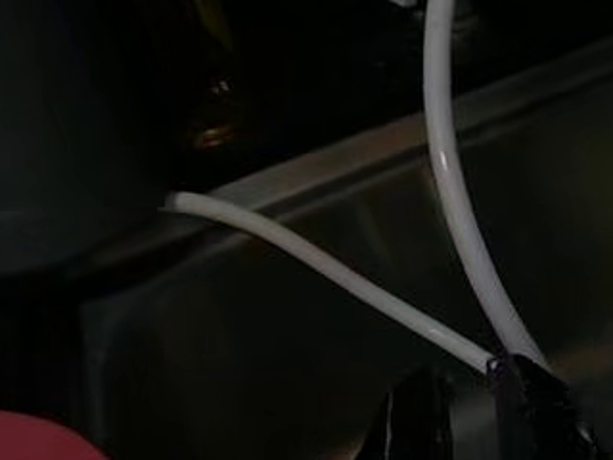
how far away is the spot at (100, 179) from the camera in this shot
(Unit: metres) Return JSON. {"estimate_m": 0.360}
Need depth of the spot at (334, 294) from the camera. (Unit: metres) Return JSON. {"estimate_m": 0.422}
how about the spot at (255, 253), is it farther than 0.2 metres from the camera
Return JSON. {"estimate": true}
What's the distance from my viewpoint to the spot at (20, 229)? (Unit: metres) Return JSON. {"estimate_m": 0.354}
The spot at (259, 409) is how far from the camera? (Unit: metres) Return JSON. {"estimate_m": 0.415}
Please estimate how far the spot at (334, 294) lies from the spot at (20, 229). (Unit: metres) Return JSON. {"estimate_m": 0.156}
